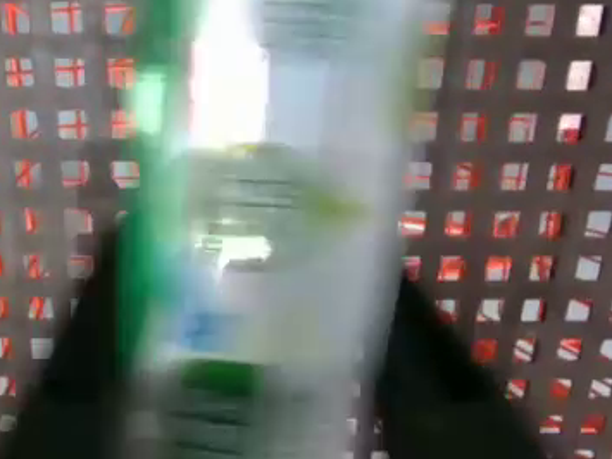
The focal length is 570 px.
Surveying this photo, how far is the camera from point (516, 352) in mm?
156

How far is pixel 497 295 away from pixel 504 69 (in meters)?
0.054

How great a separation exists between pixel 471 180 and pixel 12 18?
109mm

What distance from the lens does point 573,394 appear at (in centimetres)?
16.2

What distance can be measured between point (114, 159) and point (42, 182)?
0.060 ft

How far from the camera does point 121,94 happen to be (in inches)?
4.70

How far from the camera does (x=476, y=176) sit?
0.139 m

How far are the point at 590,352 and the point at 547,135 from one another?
0.060 meters

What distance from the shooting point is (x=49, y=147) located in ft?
0.396

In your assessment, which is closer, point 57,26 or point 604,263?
point 57,26

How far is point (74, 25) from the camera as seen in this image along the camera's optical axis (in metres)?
0.114

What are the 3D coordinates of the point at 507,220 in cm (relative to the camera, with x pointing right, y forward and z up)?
(4.7, 14.3, 0.2)

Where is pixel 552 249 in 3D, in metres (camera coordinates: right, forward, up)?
(0.058, 0.148, -0.005)

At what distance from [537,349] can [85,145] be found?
12.4cm

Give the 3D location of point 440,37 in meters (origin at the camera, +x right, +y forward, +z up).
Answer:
(0.028, 0.128, 0.041)

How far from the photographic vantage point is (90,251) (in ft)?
0.426

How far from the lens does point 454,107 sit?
133 millimetres

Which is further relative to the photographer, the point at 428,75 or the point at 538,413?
the point at 538,413

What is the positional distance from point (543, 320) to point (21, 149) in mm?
135

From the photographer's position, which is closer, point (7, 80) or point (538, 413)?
point (7, 80)

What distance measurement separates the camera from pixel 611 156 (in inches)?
5.64
